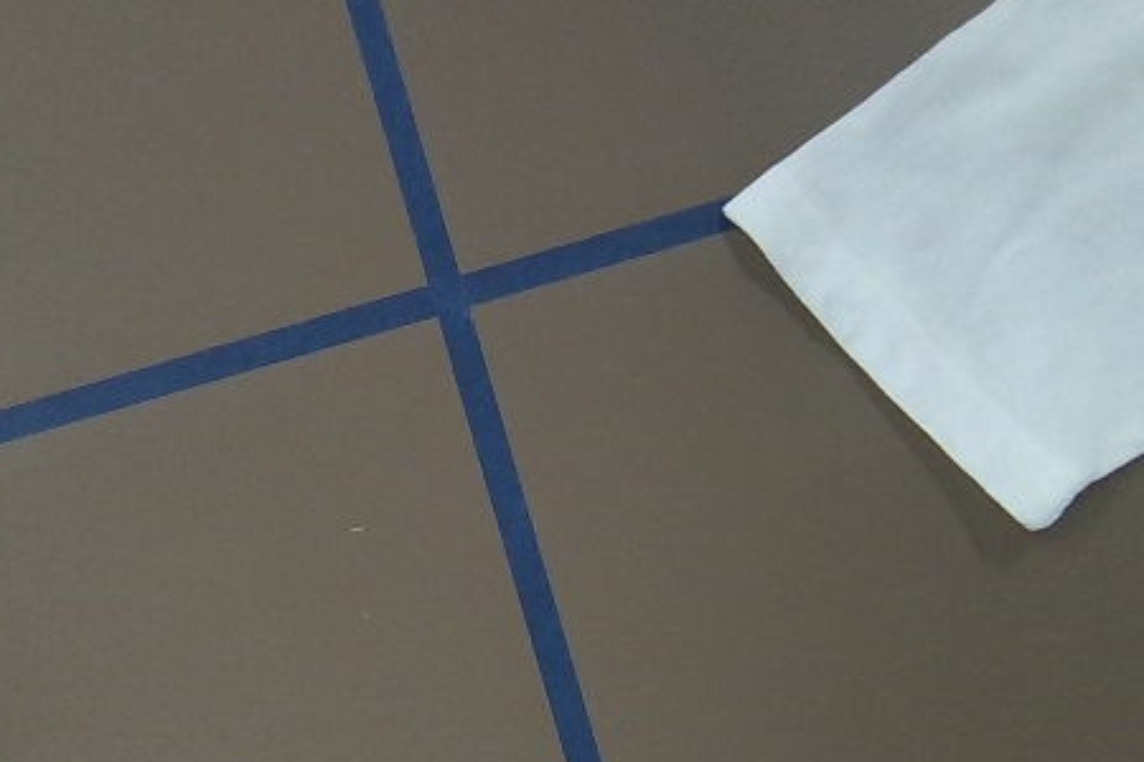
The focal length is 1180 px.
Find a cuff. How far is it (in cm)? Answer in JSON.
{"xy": [913, 372], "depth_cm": 34.4}
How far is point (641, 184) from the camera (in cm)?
35.0
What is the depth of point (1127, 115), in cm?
34.6
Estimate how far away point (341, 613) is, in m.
0.347
